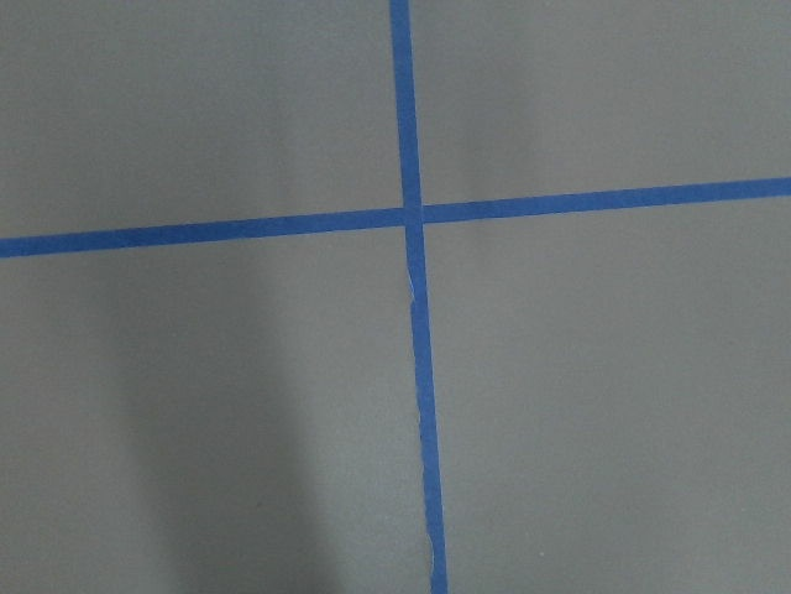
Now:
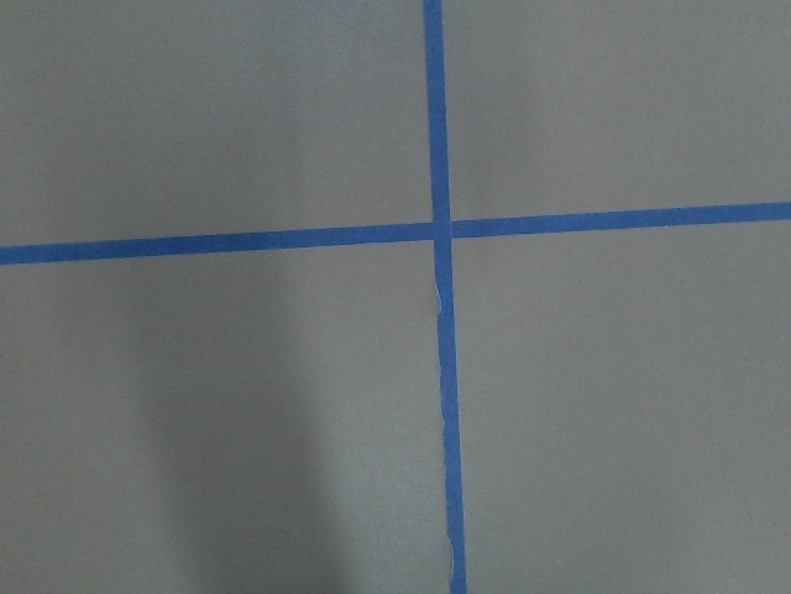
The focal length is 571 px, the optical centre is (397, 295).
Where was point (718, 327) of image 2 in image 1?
[702, 311]
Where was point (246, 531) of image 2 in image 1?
[220, 529]
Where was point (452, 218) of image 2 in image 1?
[423, 203]
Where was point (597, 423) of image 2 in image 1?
[578, 412]
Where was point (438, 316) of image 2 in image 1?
[411, 305]
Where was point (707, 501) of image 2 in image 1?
[693, 490]
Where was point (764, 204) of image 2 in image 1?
[747, 183]
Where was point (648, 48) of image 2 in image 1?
[624, 22]
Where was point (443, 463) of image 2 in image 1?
[420, 456]
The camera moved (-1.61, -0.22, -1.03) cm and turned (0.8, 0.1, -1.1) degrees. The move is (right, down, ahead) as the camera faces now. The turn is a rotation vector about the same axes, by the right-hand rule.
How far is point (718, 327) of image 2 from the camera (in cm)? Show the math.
Match in image 1: (702, 311)
Lens distortion: small
Without the rotation = (702, 311) rotated by (-0.8, -0.1, 1.1) degrees = (700, 325)
Shift in x = 700 - 718 = -18 px
Pixels from centre = 700 - 397 = 303 px
Depth = (focal length · move right - pixels from centre · move ahead) / shift = (571 · (-1.61) - 303 · (-1.03)) / (-18) = (-919.31 - (-312.09)) / (-18) = -607.22 / (-18) = 33.7 cm
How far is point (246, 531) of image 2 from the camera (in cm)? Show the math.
Match in image 1: (220, 529)
Lens distortion: small
Without the rotation = (220, 529) rotated by (-0.8, -0.1, 1.1) degrees = (213, 535)
Shift in x = 213 - 246 = -33 px
Pixels from centre = 213 - 397 = -184 px
Depth = (focal length · move right - pixels from centre · move ahead) / shift = (571 · (-1.61) - (-184) · (-1.03)) / (-33) = (-919.31 - 189.52) / (-33) = -1108.83 / (-33) = 33.6 cm
